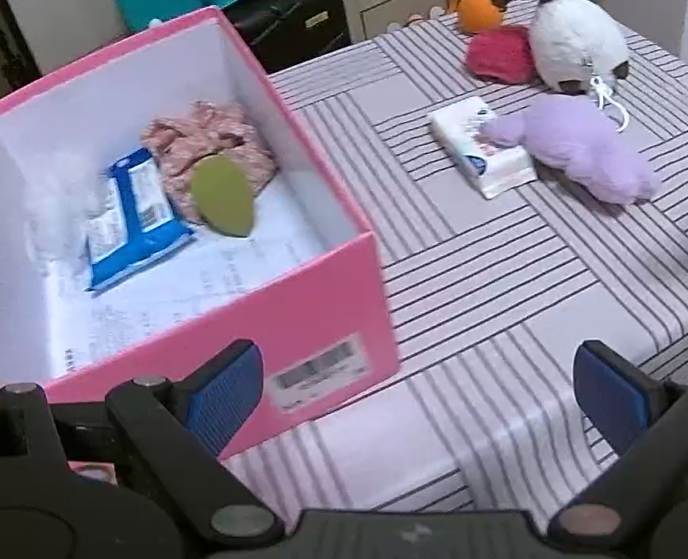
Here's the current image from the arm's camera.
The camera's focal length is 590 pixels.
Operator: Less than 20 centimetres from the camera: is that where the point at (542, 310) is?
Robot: nope
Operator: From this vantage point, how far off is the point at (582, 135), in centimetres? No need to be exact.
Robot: around 35 centimetres
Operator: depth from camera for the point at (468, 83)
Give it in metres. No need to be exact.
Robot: around 0.47 metres
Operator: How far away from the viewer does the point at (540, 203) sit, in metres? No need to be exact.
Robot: around 0.37 metres
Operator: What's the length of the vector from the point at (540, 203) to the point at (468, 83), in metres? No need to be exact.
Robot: around 0.16 metres
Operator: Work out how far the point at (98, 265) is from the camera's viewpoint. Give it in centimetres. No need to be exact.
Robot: around 39 centimetres
